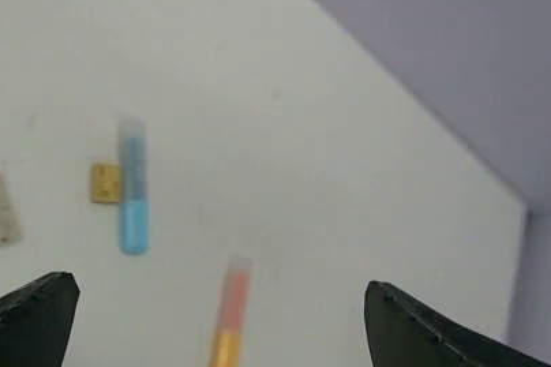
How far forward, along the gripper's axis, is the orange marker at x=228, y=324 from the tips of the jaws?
17.0 cm
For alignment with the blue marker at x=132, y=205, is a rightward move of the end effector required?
no
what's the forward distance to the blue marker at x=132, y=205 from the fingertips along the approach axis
22.5 cm
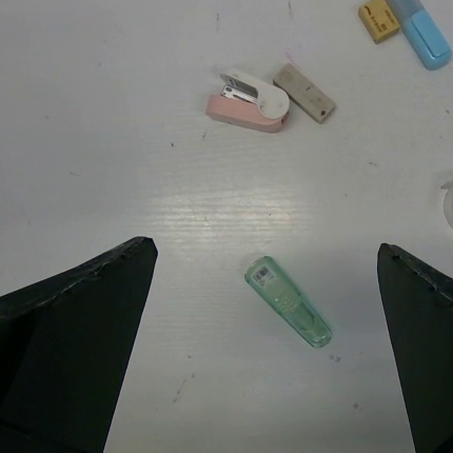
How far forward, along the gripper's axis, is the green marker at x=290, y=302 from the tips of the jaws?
6.4 cm
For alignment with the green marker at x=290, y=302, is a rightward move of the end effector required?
yes
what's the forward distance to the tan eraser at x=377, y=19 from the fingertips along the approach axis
25.5 cm
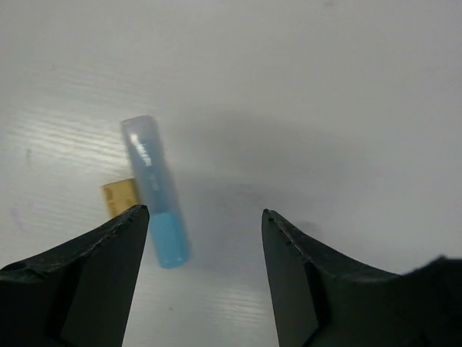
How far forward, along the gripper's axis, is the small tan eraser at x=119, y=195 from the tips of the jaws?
5.2 cm
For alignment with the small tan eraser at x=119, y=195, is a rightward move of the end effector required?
no
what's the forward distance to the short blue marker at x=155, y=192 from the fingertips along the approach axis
5.5 cm
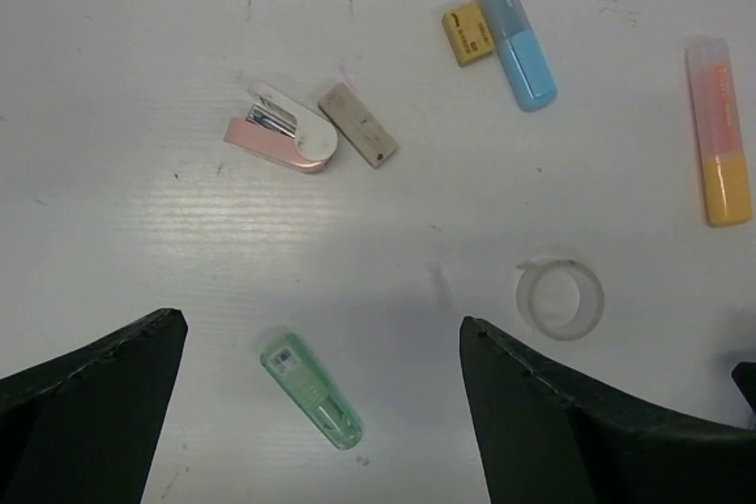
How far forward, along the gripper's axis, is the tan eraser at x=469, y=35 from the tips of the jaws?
22.8 cm
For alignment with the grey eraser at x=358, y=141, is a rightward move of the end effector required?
yes
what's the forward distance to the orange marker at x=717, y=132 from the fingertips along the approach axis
18.8 cm
